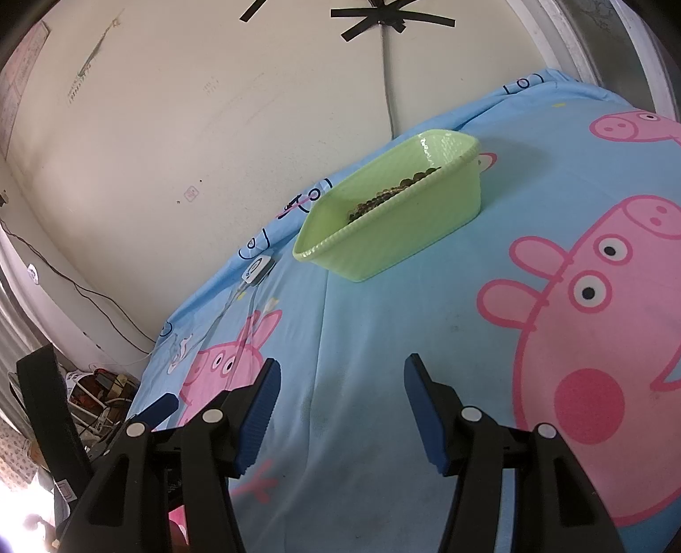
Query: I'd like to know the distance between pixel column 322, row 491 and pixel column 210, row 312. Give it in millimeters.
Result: 491 millimeters.
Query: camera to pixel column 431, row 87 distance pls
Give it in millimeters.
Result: 363 millimeters.
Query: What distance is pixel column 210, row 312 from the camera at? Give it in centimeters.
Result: 52.2 centimeters.
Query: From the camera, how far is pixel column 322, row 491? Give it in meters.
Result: 0.109 meters.
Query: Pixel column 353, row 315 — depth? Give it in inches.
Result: 8.1 inches.
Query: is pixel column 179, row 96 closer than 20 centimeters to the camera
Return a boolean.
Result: False
